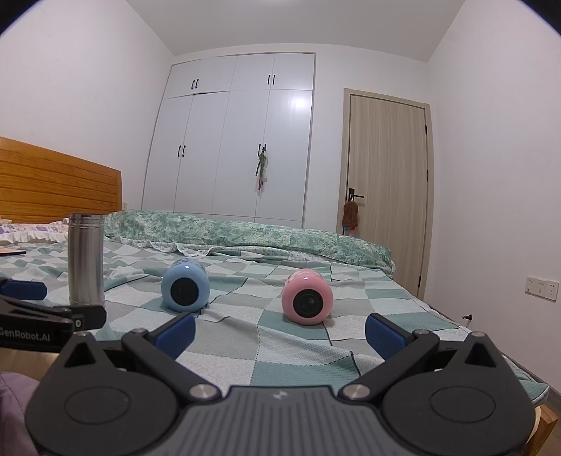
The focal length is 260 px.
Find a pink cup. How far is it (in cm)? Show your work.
Location: (308, 296)
Edge pixels: (281, 297), (332, 297)
Size in pixels = 332 - 281 = 51 px
Real size ~ 7.8 cm
Distance = focal length * real size / size in pixels = 260 * 7.8 / 51 = 39.8 cm
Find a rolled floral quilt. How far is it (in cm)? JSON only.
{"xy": [245, 235], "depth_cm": 116.4}
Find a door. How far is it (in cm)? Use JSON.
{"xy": [389, 189], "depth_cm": 217.1}
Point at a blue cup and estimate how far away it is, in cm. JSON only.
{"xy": [186, 286], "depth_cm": 37.7}
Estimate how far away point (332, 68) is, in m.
2.146
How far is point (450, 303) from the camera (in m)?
1.755
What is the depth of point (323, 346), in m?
0.256
